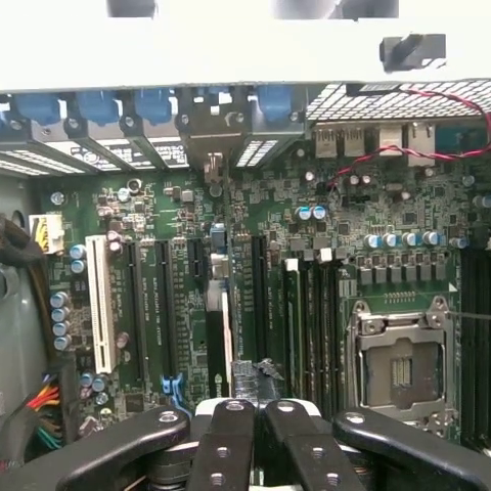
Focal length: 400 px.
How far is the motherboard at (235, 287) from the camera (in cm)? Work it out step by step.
Physical size: about 27.6 cm
Edges: (50, 286), (461, 290)
Apparent size = sqrt((461 - 50)^2 + (290 - 286)^2) = 411 px
Distance = focal length * physical size / apparent size = 400 * 27.6 / 411 = 26.9 cm
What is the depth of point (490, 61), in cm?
11.4
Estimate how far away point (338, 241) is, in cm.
26.8
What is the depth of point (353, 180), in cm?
25.4
